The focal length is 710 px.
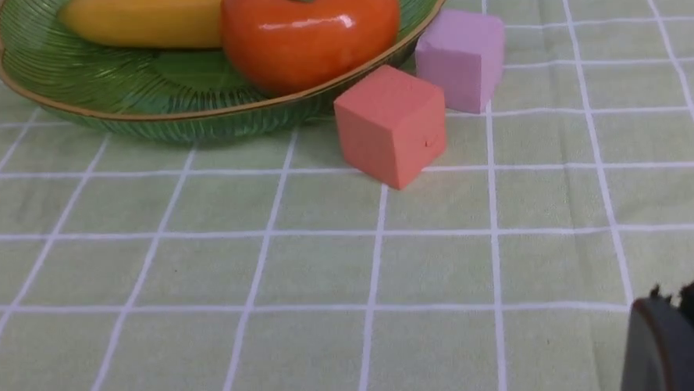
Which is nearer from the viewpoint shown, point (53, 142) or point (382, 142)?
point (382, 142)

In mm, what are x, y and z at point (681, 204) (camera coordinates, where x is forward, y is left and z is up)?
(284, -137, -4)

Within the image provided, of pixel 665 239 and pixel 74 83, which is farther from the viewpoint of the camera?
pixel 74 83

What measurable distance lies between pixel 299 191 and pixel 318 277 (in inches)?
1.98

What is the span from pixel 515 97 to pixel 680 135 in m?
0.08

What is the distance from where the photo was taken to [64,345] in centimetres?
27.7

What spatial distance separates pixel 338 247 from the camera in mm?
293

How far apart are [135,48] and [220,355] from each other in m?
0.22

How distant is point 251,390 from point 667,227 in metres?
0.17

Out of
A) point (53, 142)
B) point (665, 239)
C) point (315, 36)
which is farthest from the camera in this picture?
point (53, 142)

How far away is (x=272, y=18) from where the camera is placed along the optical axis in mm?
319

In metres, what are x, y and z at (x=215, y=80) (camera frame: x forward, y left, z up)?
(0.390, 0.071, 0.062)

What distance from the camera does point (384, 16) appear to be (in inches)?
12.93

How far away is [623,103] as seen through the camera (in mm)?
334

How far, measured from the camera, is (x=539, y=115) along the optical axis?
0.34 meters

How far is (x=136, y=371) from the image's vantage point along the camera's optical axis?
26.5cm

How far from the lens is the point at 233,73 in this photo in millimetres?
393

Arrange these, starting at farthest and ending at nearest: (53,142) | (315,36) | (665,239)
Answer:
1. (53,142)
2. (315,36)
3. (665,239)

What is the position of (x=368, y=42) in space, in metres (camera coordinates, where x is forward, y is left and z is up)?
(0.324, -0.010, 0.070)

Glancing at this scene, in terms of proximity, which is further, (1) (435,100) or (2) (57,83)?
(2) (57,83)

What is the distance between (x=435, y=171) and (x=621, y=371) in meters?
0.12

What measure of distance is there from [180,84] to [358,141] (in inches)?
5.01

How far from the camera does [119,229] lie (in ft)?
1.04
